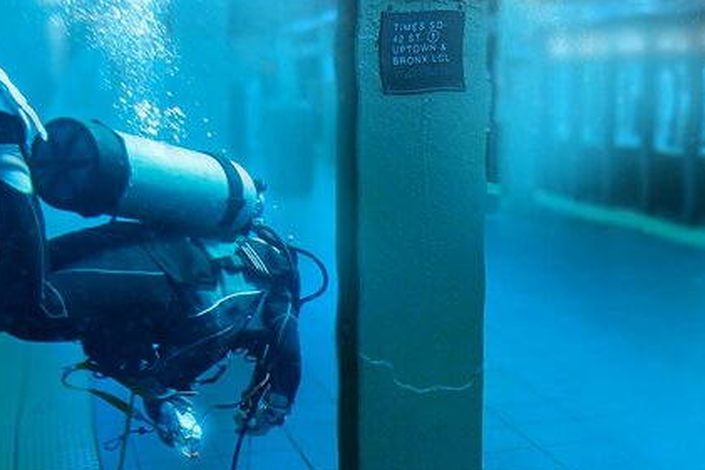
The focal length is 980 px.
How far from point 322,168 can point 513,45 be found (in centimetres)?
754

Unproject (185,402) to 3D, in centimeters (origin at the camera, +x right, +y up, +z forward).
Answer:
(-52, -52, 308)

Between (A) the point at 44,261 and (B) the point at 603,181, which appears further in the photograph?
(B) the point at 603,181

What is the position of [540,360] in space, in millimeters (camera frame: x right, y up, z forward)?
(1328, -889, 6913)

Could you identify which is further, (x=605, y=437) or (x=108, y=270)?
(x=605, y=437)

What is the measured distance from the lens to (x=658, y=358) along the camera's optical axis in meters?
7.02

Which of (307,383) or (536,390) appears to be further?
(536,390)

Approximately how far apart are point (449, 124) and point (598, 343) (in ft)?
15.7

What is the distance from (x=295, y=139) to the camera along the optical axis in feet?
17.2

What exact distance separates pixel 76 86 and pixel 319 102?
30.9 feet

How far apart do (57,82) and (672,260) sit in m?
8.31

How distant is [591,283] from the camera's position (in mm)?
9570

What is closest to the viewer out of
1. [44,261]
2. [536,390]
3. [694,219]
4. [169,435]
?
[44,261]

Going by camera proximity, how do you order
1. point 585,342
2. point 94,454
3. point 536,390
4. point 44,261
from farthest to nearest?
1. point 585,342
2. point 536,390
3. point 94,454
4. point 44,261

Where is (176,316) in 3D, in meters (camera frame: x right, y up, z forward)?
(-0.51, -0.24, 2.88)

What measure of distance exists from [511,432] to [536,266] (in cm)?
504

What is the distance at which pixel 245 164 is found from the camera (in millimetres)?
3323

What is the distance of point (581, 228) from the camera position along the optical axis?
12816 mm

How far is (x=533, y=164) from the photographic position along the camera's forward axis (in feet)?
44.3

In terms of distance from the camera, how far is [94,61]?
3266 mm

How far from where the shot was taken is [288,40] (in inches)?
398

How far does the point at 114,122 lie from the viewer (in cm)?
310

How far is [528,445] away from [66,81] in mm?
3027
